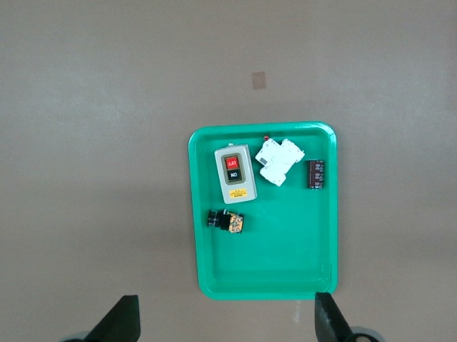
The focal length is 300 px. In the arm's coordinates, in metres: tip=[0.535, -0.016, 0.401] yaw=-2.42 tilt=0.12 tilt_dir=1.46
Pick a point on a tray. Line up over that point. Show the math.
Tray: at (283, 256)
Where the gripper would land: (261, 183)
Offset right in the image ≈ 0.044 m
Offset up in the image ≈ -0.144 m
Image right, in the arm's axes = (cos(yaw), sin(yaw)) = (cos(-2.42), sin(-2.42)) = (-0.751, -0.661)
Image up, in the arm's axes = (-sin(yaw), cos(yaw)) = (0.661, -0.751)
Move = offset right × image right + offset up × image up = 0.044 × (-0.751, -0.661) + (-0.144) × (0.661, -0.751) = (-0.128, 0.079) m
Goal = tip + move = (0.535, -0.016) + (-0.128, 0.079) = (0.407, 0.063) m
Length of the move = √((-0.128)² + 0.079²) = 0.150 m
Lined up before the move (within 0.02 m)? 0.150 ≥ 0.02, so no
